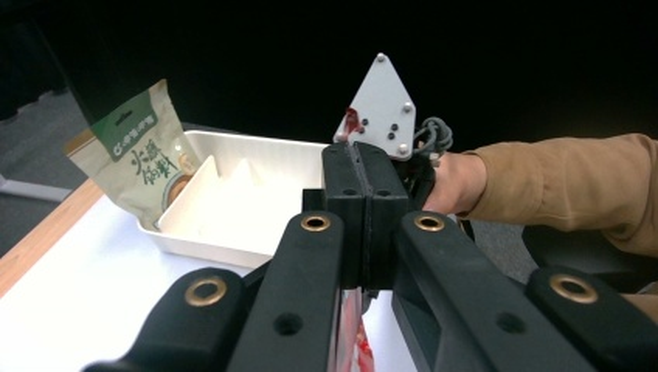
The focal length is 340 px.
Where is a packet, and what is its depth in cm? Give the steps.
Pixel: (131, 151)
Opposite edges: (112, 112), (173, 199)
Size in pixels = sqrt((173 - 112)**2 + (199 - 112)**2) = 106 px
Real size ~ 12.0 cm
Depth = focal length * real size / size in pixels = 340 * 12.0 / 106 = 38.5 cm
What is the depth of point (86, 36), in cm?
114.8
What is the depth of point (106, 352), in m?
0.329
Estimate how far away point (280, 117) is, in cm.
96.4
